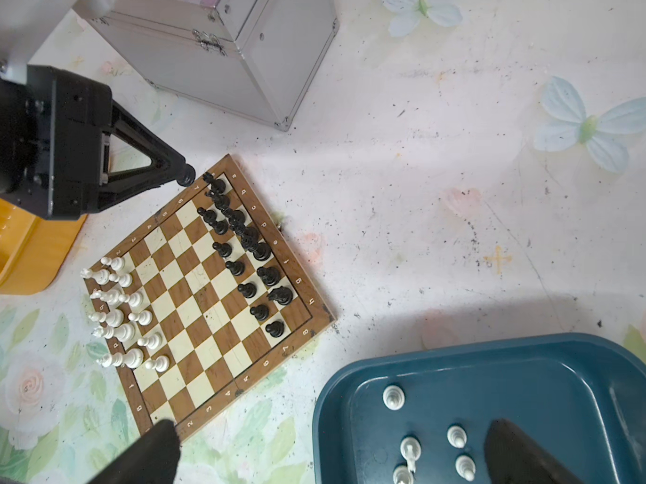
Question: How far off is the dark teal tray at column 575, row 398 from whoever took this picture? Don't use digits.
Answer: twenty-six centimetres

Question: How far off is point column 183, row 147 from whoever took this picture? Don't use digits.
Answer: forty-five centimetres

Question: How far off is point column 144, row 285 from whoever took this picture? Don't use digits.
Answer: thirty-nine centimetres

Question: How far off is point column 561, row 236 from whoever took this picture? Don't use digits.
Answer: thirty centimetres

Question: How far off is point column 542, row 49 from whoever took this picture? Don't use digits.
Answer: thirty-five centimetres

Question: How far off is point column 2, row 413 from whoever took this picture? Don't use digits.
Answer: forty-one centimetres

Question: For point column 520, row 56 and point column 593, row 323, whose distance to the camera is larger?
Answer: point column 520, row 56

